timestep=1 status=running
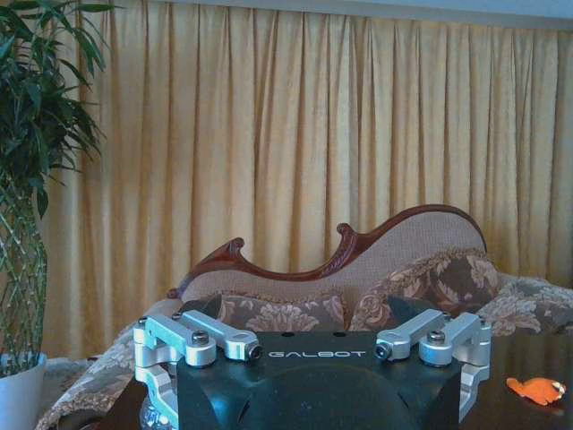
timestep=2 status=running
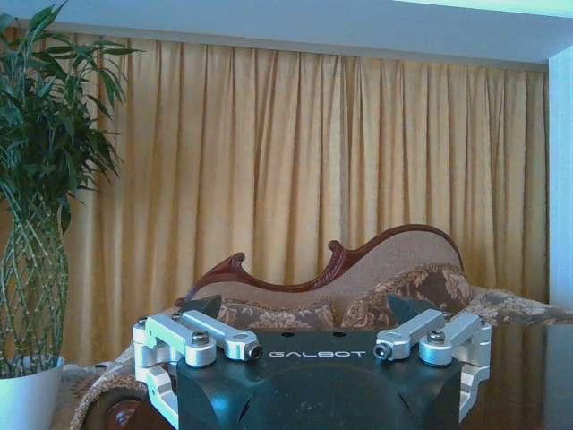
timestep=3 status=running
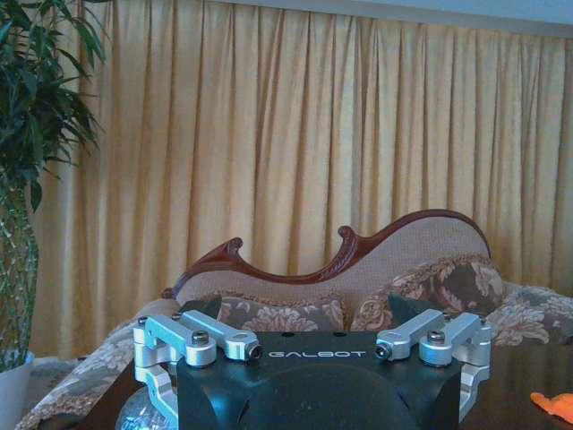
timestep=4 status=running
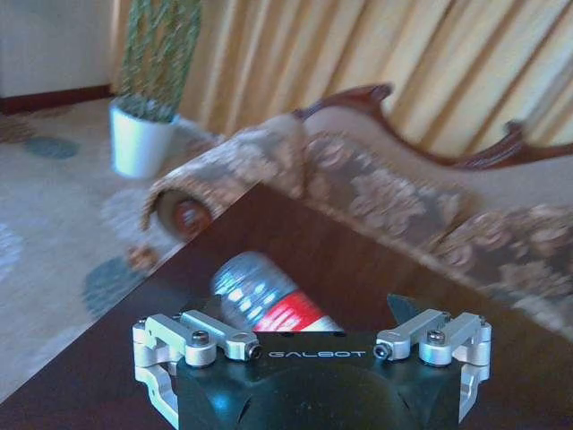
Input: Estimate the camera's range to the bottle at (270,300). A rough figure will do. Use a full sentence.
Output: The depth at the bottle at (270,300) is 0.3 metres.
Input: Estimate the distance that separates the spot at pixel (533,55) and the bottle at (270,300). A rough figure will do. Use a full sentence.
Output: The vector from the spot at pixel (533,55) to the bottle at (270,300) has a length of 2.1 metres.
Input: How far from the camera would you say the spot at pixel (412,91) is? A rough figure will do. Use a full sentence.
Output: The spot at pixel (412,91) has a depth from the camera of 2.0 metres.
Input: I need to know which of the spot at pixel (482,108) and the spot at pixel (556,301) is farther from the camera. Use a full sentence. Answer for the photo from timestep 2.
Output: When the spot at pixel (482,108) and the spot at pixel (556,301) are compared by camera distance, the farther is the spot at pixel (482,108).
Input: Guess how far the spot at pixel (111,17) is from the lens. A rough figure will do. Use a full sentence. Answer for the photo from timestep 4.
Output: Measured from the camera, the spot at pixel (111,17) is 2.3 metres away.
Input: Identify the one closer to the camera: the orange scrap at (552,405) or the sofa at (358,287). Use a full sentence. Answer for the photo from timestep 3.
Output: Of the orange scrap at (552,405) and the sofa at (358,287), the shallower in depth is the orange scrap.
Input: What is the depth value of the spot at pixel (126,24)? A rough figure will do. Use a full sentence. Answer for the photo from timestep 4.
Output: Looking through the camera, the spot at pixel (126,24) is about 2.3 metres away.
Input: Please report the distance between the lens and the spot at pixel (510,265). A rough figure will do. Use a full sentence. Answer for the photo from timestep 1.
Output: The image puts the spot at pixel (510,265) at a depth of 2.5 metres.
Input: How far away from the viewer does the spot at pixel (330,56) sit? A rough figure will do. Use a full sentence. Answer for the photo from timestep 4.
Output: Looking through the camera, the spot at pixel (330,56) is about 2.0 metres away.
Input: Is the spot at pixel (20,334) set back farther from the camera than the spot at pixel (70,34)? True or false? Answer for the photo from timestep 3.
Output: false
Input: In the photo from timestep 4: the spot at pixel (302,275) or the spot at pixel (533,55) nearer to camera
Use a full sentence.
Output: Looking at the spot at pixel (302,275) and the spot at pixel (533,55), the camera sits closer to the spot at pixel (302,275).
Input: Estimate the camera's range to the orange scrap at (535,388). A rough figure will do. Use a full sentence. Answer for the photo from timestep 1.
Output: Measured from the camera, the orange scrap at (535,388) is 0.5 metres away.
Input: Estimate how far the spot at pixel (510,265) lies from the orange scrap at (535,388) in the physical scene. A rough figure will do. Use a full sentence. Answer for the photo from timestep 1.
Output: As the crow flies, the orange scrap at (535,388) to the spot at pixel (510,265) is 2.4 metres.
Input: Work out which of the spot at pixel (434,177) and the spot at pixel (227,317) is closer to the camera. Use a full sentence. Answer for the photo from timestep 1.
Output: Between the spot at pixel (434,177) and the spot at pixel (227,317), the one that comes first in depth is the spot at pixel (227,317).
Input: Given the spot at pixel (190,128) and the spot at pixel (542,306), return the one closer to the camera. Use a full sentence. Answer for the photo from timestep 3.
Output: Of the spot at pixel (190,128) and the spot at pixel (542,306), the shallower in depth is the spot at pixel (542,306).
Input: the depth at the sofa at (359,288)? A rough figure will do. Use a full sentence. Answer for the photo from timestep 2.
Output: The camera is separated from the sofa at (359,288) by 2.0 metres.
